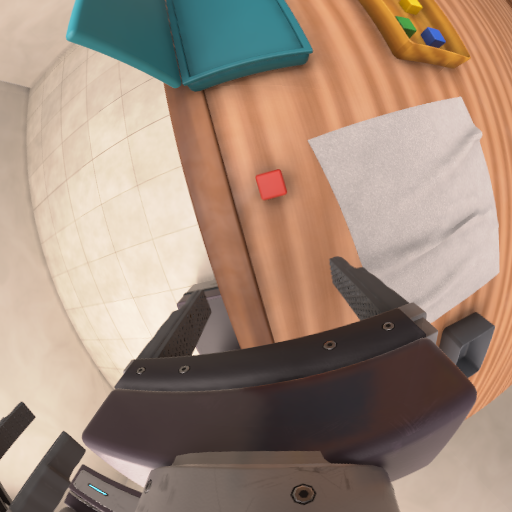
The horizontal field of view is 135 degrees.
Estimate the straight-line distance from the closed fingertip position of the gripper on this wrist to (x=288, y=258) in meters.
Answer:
0.09

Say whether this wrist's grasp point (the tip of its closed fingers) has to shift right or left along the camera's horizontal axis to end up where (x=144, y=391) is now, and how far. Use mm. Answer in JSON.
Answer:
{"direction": "left", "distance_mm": 48}

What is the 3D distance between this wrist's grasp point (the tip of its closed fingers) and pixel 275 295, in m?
0.10

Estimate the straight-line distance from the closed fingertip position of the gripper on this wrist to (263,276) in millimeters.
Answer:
87

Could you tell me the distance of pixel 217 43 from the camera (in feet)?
0.54

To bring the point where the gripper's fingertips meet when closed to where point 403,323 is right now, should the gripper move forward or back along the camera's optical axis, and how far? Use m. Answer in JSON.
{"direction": "back", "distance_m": 0.126}

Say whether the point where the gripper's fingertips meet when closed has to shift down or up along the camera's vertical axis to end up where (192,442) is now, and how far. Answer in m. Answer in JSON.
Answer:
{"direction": "down", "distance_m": 0.017}

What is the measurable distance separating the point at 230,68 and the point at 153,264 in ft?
3.63

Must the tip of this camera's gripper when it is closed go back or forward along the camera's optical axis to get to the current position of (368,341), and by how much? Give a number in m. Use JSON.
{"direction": "back", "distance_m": 0.127}

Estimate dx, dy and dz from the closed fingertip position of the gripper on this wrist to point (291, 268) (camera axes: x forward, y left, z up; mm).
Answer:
(81, -33, 11)

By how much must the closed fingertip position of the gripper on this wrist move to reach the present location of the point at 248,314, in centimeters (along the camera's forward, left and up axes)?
(9.4, 2.0, -5.0)

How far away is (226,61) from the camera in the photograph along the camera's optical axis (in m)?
0.17

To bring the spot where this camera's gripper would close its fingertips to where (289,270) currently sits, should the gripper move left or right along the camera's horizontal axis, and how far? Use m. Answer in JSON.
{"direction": "right", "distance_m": 0.031}

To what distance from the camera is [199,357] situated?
0.240 feet

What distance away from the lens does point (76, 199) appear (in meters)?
1.05

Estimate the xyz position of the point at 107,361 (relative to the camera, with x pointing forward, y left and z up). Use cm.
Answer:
(140.6, 126.8, -90.1)

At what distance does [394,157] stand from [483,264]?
266 mm

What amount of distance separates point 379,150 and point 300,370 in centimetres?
26.5

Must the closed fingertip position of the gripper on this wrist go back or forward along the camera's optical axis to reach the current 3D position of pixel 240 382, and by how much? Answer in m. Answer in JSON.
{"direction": "back", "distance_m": 0.127}

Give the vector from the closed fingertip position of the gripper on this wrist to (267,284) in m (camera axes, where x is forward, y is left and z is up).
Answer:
(0.089, -0.004, -0.009)
